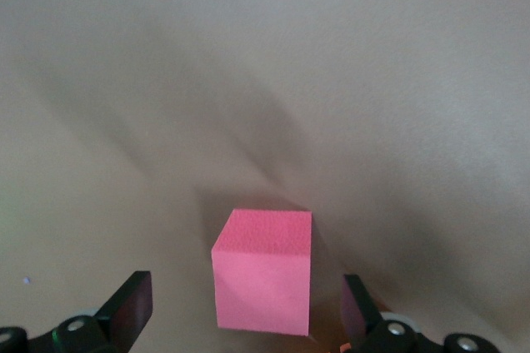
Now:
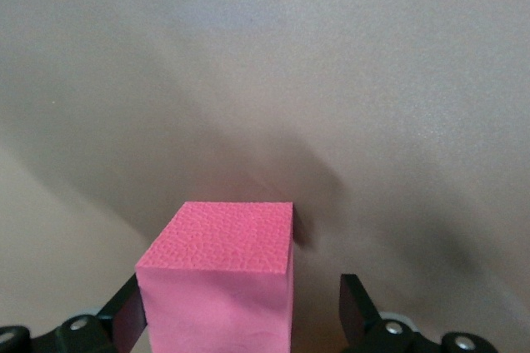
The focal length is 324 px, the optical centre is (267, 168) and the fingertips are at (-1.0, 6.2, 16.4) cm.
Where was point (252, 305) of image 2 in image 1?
[287, 279]
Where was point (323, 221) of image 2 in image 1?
[332, 226]
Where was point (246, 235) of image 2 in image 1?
[281, 233]
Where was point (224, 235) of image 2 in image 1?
[266, 232]
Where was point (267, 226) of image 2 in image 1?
[295, 227]
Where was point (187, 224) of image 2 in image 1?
[238, 224]
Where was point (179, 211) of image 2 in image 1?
[231, 216]
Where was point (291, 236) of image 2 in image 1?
[310, 235]
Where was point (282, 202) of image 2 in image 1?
[304, 211]
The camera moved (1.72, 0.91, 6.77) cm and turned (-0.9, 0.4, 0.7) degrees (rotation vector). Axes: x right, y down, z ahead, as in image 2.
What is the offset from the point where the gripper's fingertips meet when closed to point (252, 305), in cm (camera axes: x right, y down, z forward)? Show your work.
Match in image 1: (287, 279)
Lens distortion: small
Without the rotation = (287, 279) rotated by (0.9, -0.4, -0.7) degrees = (286, 273)
Disparity in x = 286 - 252 = 34 px
Pixels from centre = 286 - 267 = 19 px
Depth = (focal length * move right - pixels from centre * move ahead) / disparity = (324 * 1.72 - 19 * 6.77) / 34 = (557.28 - 128.63) / 34 = 428.65 / 34 = 12.6 cm
Right of the camera = (x - centre x) * depth / focal length = (252 - 267) * 12.6 / 324 = -0.6 cm
Down from the camera = (y - centre y) * depth / focal length = (305 - 168) * 12.6 / 324 = 5.3 cm
From the fingertips = (right, down, depth) - fingertips = (-0.6, 5.3, 12.6) - (-1.0, 6.2, 16.4) = (0.4, -0.9, -3.8) cm
Between the fingers? maybe
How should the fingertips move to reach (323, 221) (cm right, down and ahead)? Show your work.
Match in image 1: (332, 226)
Lens distortion: small
Without the rotation = (332, 226) rotated by (0.9, -0.4, -0.7) degrees = (330, 220)
Disparity in x = 330 - 323 = 7 px, too small to triangulate
Depth ~ 17.5 cm
Right of the camera = (x - centre x) * depth / focal length = (323 - 267) * 17.5 / 324 = 3.0 cm
Down from the camera = (y - centre y) * depth / focal length = (221 - 168) * 17.5 / 324 = 2.9 cm
From the fingertips = (right, down, depth) - fingertips = (3.0, 2.9, 17.5) - (-1.0, 6.2, 16.4) = (4.0, -3.3, 1.1) cm
Between the fingers? no
